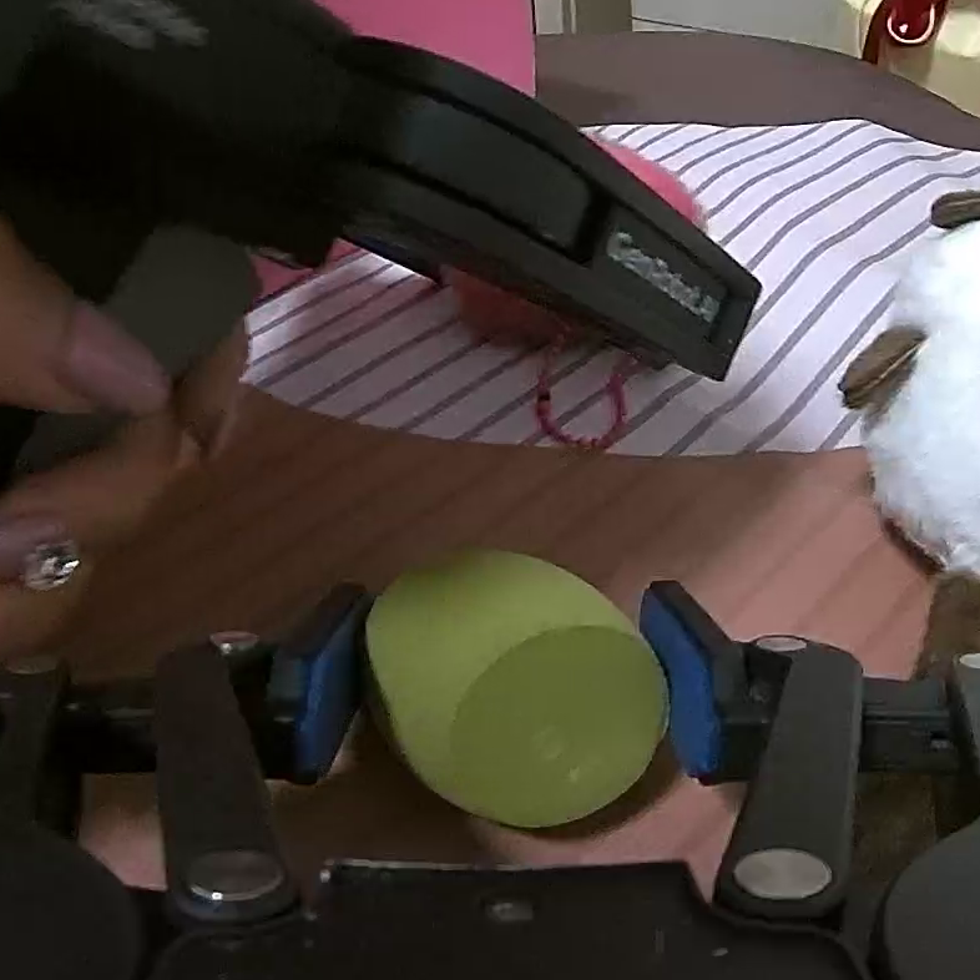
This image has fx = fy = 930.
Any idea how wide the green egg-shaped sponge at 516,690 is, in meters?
Approx. 0.033 meters
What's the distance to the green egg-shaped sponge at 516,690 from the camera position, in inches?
Approx. 4.2 inches
